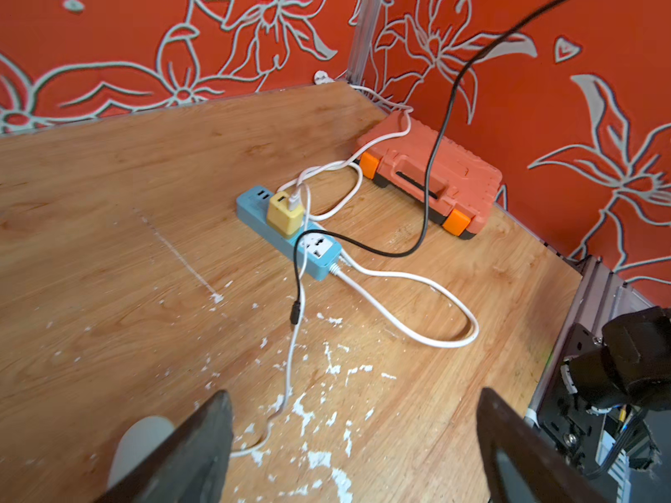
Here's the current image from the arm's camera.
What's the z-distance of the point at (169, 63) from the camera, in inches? 20.2 in
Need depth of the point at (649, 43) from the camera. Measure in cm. 39.8 cm
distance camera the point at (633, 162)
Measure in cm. 46.4 cm
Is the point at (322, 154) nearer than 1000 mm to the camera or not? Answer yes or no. yes
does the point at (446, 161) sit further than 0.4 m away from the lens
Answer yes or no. yes
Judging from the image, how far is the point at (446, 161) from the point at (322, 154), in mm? 243 mm
